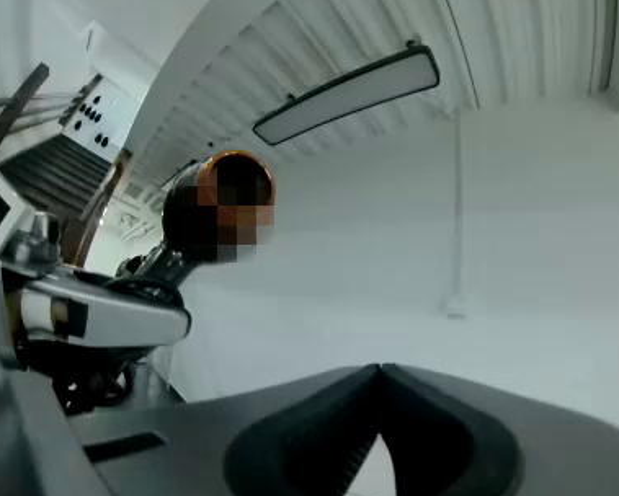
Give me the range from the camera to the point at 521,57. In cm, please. 78.6 cm.
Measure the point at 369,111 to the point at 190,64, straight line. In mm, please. Roughly 1359 mm in a straight line.
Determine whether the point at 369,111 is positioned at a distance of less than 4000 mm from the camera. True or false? true
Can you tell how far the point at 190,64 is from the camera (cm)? It's roughly 155.2 cm from the lens.
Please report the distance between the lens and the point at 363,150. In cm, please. It's 170.2 cm away.
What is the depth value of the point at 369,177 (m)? Roughly 1.555 m.
